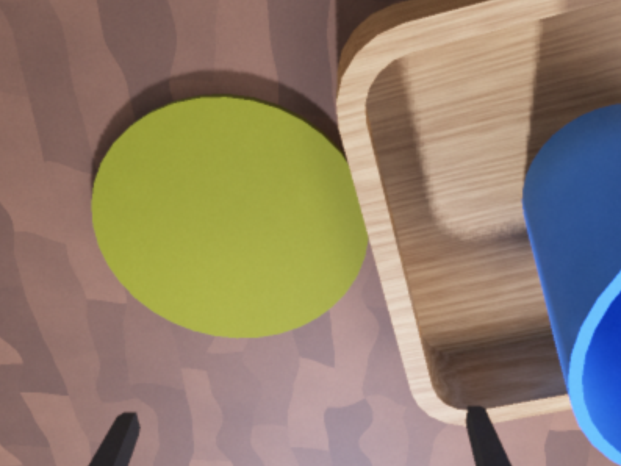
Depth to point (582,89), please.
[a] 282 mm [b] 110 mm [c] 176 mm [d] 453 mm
c

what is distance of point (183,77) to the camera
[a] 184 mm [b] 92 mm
a

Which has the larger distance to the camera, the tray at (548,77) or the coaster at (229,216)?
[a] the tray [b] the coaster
b

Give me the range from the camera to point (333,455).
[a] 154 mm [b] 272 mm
b

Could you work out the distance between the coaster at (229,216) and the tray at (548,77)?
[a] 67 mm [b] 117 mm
b

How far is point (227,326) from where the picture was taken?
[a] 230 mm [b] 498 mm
a

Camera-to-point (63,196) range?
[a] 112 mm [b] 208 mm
b

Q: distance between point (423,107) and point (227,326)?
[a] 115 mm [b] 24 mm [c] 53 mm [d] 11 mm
a

